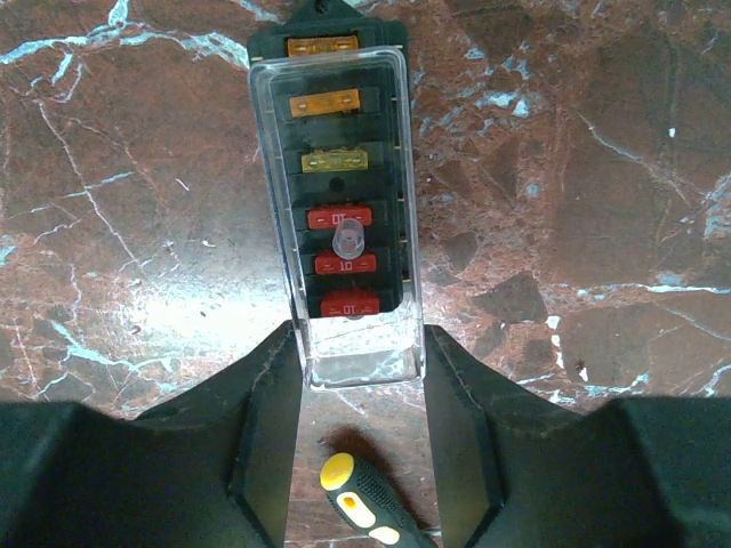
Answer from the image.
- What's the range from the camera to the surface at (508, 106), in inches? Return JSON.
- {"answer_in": 6.2}
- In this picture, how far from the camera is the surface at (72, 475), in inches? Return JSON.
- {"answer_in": 1.5}
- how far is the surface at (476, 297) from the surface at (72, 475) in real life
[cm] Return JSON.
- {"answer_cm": 16.2}
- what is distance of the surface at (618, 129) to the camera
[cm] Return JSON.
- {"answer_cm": 16.1}
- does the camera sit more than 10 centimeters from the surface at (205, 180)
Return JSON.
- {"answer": true}
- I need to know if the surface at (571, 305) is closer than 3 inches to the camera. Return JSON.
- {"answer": false}
